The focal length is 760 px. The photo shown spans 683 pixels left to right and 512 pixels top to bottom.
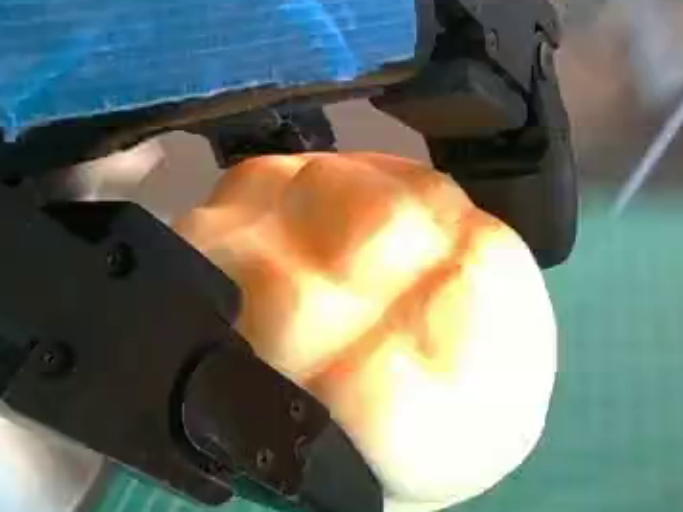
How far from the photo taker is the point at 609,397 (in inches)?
11.02

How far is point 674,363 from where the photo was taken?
0.286 metres

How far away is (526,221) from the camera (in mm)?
136

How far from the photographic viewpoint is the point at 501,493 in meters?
0.258

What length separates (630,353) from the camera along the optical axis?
0.294m

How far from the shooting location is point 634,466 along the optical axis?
0.841 feet

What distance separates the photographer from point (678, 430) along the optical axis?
264mm

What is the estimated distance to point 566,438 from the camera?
27.0cm

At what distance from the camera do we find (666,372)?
28.4cm
